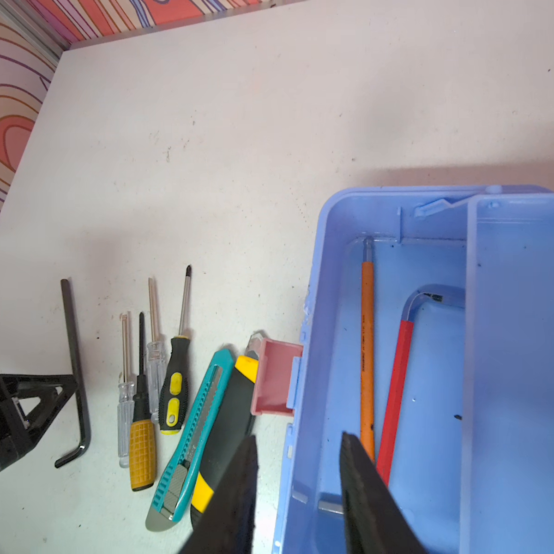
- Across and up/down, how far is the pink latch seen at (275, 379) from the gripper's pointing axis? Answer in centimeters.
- You'd move 1.1 centimeters to the left and 7.6 centimeters down.
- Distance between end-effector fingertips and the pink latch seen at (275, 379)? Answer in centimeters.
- Something like 13.2 centimeters.
